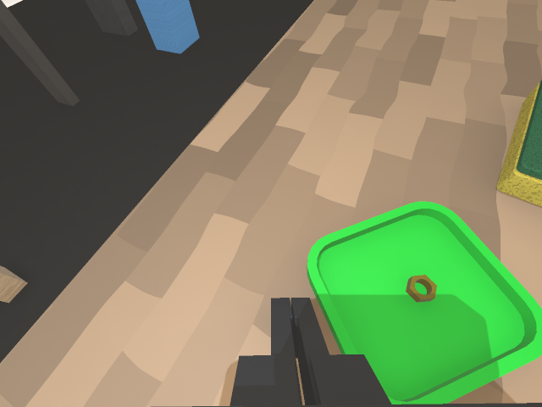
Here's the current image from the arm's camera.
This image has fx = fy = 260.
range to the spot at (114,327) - 0.155 meters
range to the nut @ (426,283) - 0.148 meters
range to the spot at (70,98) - 1.827 meters
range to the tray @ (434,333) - 0.137 meters
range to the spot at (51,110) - 1.854 meters
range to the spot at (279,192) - 0.199 meters
